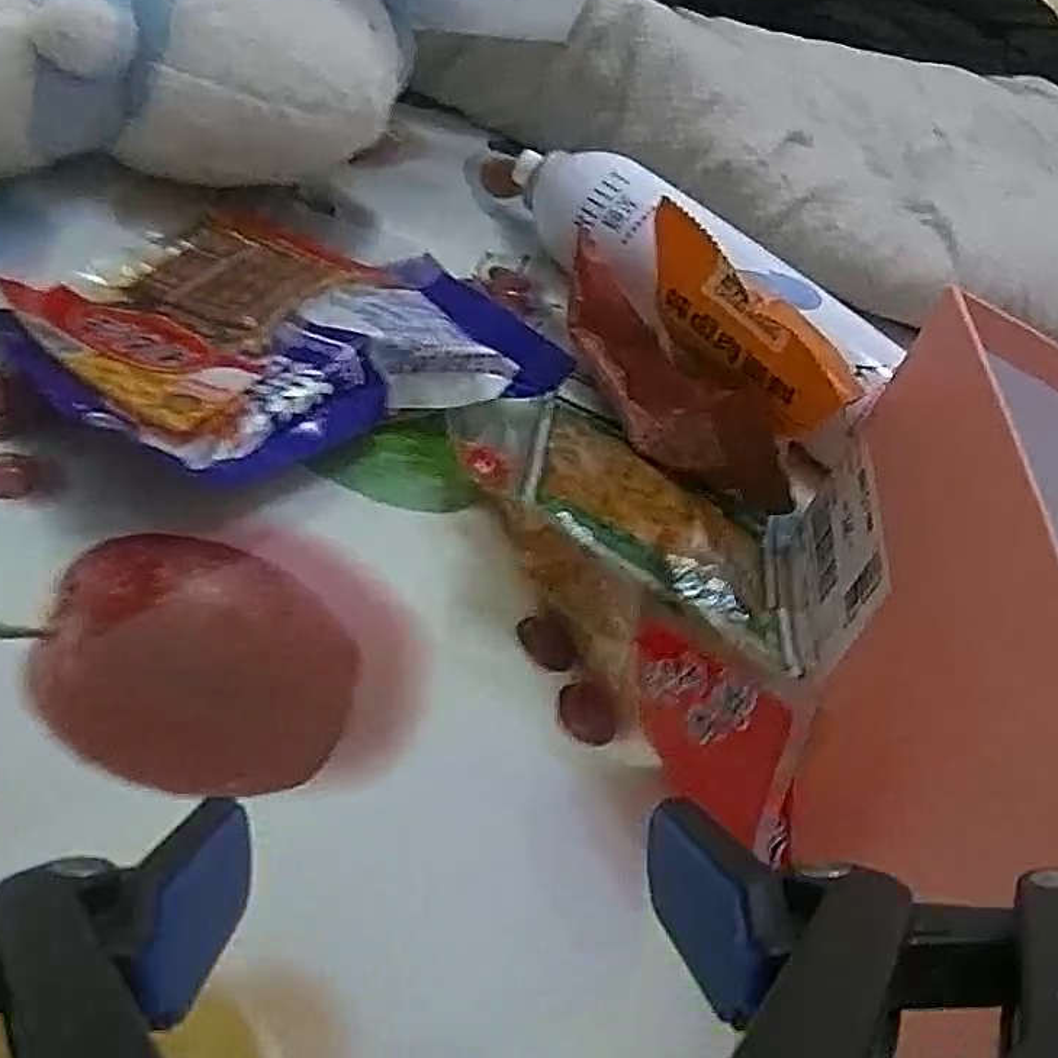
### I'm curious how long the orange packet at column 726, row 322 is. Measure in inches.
3.4

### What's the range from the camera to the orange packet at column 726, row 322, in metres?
0.373

